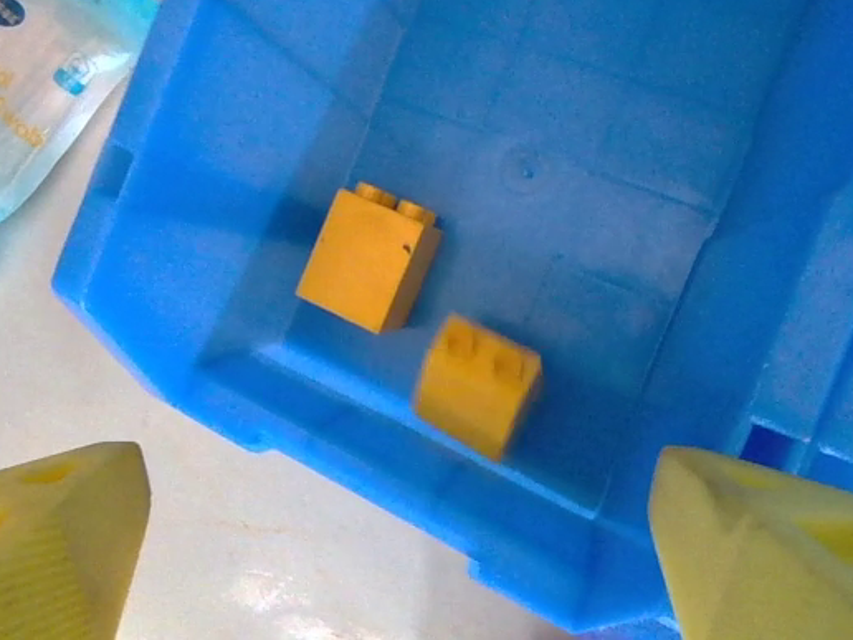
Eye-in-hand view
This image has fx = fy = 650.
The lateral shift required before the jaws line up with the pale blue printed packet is 6.8 in to the left.
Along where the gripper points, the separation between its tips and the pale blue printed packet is 8.4 in.
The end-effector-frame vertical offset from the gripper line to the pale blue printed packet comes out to 0.1 in up.
